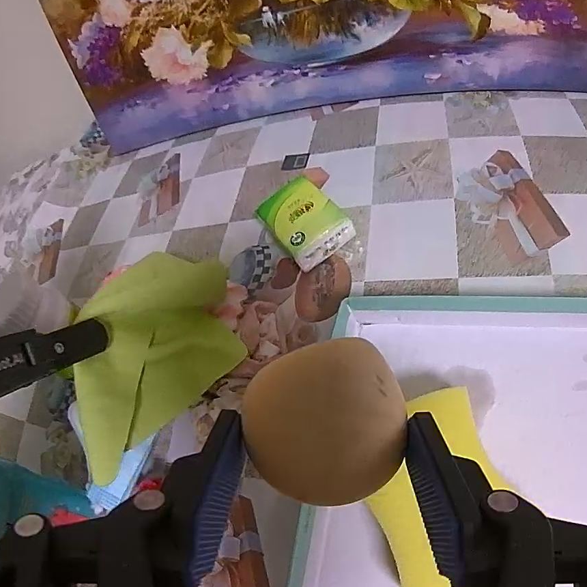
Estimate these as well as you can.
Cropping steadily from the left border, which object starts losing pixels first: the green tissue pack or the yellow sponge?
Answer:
the green tissue pack
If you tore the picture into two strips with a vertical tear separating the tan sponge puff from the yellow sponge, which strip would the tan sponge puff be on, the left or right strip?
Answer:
left
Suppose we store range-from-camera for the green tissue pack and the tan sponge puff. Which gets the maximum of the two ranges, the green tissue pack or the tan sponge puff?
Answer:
the green tissue pack
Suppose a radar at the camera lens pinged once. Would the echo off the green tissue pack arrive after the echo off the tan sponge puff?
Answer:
yes
